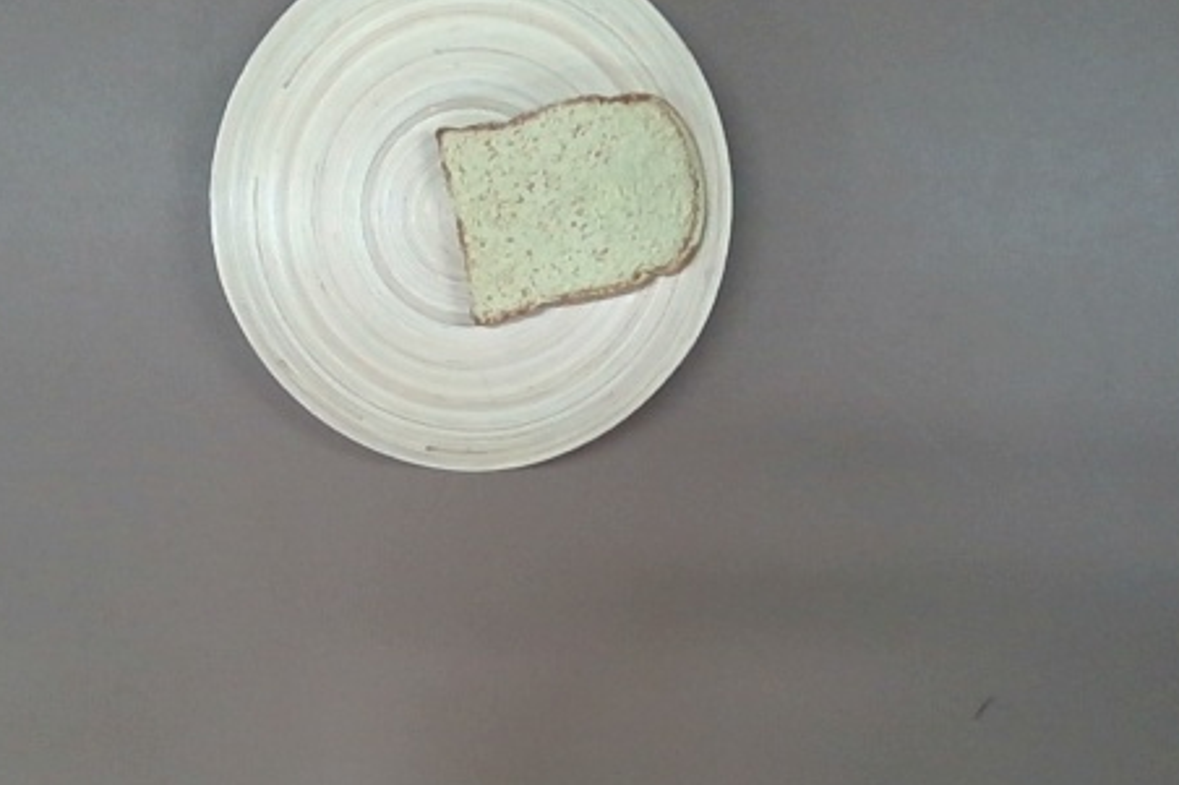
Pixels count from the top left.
40 cm: is the plate at <457, 27> wider than that? Answer: nope
From this photo, how wide is the bread at <580, 194>? Tell me briefly. Answer: Something like 14.1 cm.
I'm wondering how far the plate at <457, 27> is from the bread at <580, 194>. Tell me briefly. Answer: Roughly 12.0 cm.
How far away from the viewer does the bread at <580, 194> sit? Answer in a sentence. Answer: The depth is 58.1 cm.
